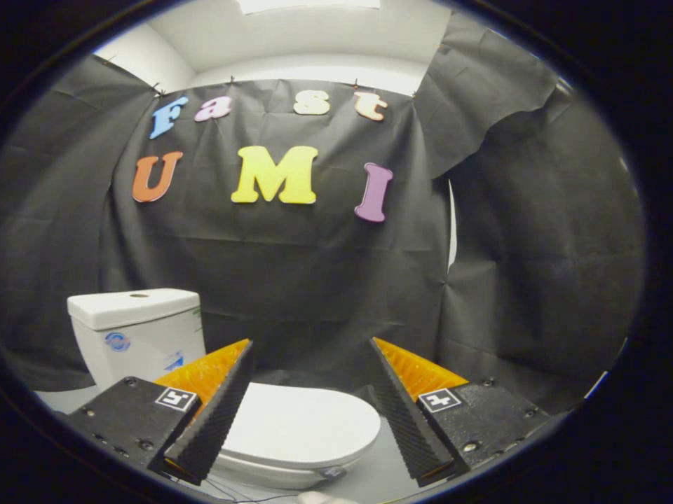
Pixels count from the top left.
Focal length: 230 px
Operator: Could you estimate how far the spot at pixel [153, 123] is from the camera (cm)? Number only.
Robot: 82
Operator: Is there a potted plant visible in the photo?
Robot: No.
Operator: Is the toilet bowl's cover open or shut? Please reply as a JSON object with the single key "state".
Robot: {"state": "shut"}
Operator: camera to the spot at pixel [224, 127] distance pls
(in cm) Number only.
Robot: 93
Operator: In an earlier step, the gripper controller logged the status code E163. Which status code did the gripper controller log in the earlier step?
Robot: E163
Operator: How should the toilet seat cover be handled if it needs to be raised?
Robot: Lift it gently by its front edge.
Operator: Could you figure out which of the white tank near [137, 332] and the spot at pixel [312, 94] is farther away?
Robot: spot at pixel [312, 94]
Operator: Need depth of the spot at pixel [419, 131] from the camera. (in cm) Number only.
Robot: 104
